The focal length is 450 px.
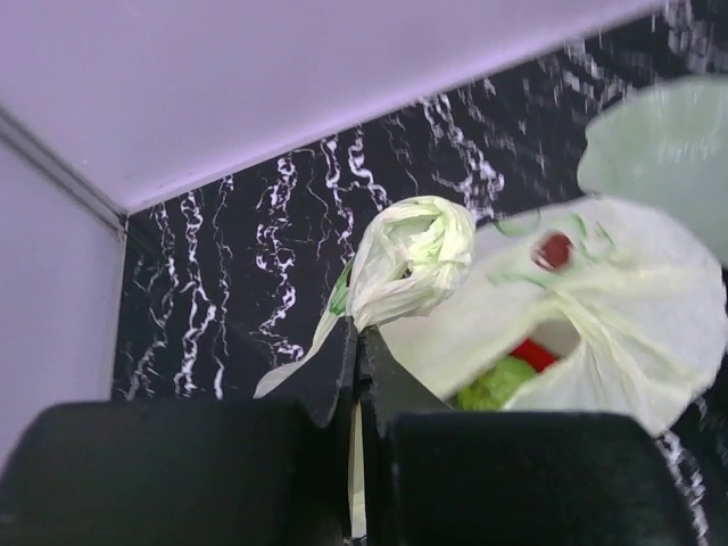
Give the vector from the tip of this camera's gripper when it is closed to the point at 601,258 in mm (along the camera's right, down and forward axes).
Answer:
(143, -30, 114)

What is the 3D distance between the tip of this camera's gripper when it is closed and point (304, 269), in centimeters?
41.0

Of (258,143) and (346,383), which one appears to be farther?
(258,143)

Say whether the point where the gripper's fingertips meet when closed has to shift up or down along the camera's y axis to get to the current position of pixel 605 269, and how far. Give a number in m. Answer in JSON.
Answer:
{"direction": "up", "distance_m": 0.024}

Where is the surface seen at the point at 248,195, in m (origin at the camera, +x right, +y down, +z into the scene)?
(-0.173, -0.121, 0.653)

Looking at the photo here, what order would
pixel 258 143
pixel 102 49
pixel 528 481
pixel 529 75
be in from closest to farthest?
pixel 528 481 < pixel 102 49 < pixel 529 75 < pixel 258 143

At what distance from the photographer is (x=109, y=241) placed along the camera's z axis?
0.689 m

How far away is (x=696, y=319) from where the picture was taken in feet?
0.799

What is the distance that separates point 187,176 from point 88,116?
153 millimetres

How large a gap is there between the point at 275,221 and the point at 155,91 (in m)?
0.237

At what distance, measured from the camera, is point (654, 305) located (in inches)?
9.79

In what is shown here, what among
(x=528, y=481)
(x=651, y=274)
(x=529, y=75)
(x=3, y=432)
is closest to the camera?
(x=528, y=481)

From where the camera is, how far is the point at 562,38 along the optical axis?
2.112 feet

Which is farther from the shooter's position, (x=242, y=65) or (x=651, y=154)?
(x=242, y=65)

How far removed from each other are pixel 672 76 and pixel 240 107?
0.573 m

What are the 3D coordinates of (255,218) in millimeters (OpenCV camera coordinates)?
(-155, -82, 623)

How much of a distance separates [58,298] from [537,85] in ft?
2.301

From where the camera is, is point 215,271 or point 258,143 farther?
point 258,143

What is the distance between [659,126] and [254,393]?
52.3 centimetres

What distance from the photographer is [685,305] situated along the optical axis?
24.7 centimetres

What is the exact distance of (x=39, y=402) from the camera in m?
0.497

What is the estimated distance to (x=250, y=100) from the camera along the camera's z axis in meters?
0.633

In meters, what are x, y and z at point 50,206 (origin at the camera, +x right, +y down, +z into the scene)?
(-0.438, -0.099, 0.610)

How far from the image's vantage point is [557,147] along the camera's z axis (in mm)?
542

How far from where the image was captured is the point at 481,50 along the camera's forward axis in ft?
2.129

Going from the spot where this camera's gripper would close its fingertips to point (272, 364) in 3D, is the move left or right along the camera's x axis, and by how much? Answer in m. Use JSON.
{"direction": "left", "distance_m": 0.102}

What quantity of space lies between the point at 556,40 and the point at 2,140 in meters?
0.771
